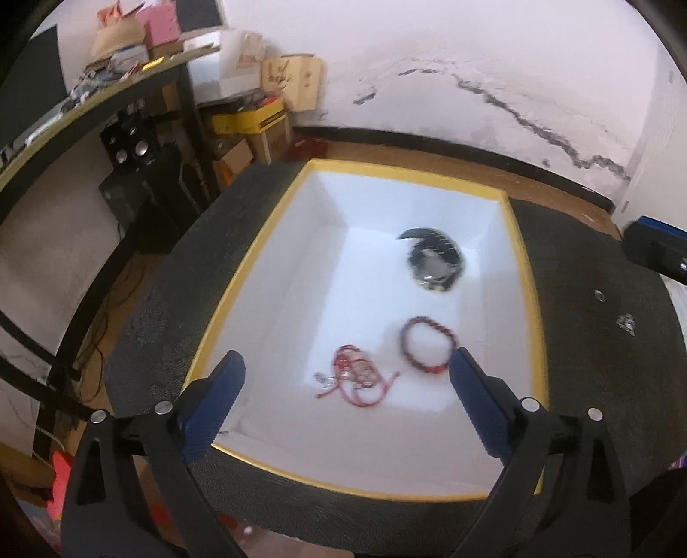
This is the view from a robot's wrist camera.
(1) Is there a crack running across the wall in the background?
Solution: Yes, a dark, jagged crack runs across the white wall.
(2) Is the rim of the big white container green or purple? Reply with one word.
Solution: Yellow
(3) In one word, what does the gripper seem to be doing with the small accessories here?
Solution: Sorting
(4) The spot at pixel column 241, row 268 closer than 10cm to the lens? Write 1 for yes and 0 for no.
Solution: 0
